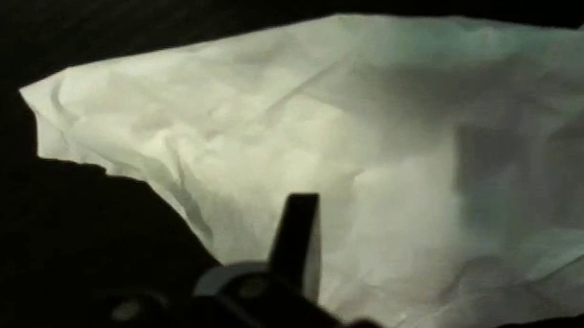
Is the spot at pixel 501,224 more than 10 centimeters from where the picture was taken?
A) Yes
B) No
A
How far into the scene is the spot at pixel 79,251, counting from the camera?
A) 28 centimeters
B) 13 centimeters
A
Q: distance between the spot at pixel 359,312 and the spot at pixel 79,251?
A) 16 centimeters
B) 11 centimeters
B
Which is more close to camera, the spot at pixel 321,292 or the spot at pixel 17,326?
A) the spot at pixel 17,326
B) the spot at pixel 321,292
B
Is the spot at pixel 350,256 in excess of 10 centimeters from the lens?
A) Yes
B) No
A
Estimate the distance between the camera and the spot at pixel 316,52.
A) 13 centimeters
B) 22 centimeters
B
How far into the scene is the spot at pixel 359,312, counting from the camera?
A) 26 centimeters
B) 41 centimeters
A
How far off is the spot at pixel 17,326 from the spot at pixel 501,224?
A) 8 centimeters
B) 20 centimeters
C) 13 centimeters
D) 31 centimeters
B
